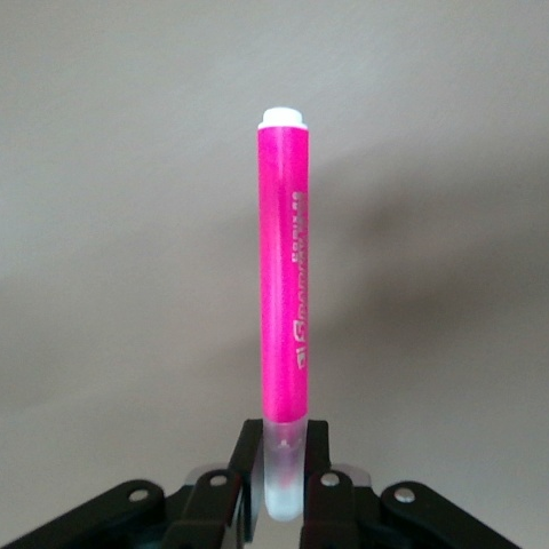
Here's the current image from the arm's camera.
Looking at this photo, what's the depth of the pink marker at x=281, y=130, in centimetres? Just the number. 11.4
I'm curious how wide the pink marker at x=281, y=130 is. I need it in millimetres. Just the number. 13
